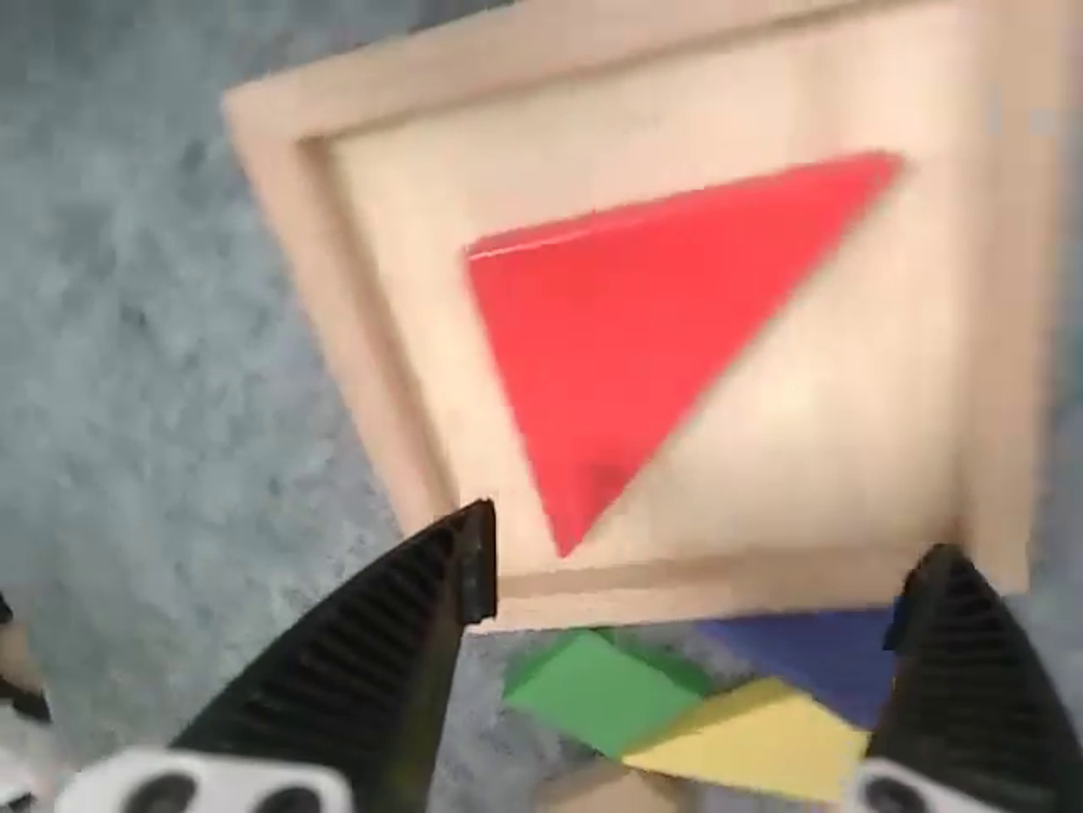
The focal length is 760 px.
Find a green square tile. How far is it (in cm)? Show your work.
Position in the image: (603, 690)
Edges: (537, 653), (671, 721)
Size in the image = √((671 − 537)² + (721 − 653)²) = 150 px
Actual size ≈ 3.8 cm
Depth = focal length × actual size ÷ size in the image = 760 × 3.8 ÷ 150 = 19.3 cm
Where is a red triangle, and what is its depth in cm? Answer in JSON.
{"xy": [615, 312], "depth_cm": 13.3}
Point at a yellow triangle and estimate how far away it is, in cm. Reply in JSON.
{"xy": [765, 737], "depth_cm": 18.7}
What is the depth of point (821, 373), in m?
0.14
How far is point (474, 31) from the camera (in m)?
0.12
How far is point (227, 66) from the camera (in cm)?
13.0
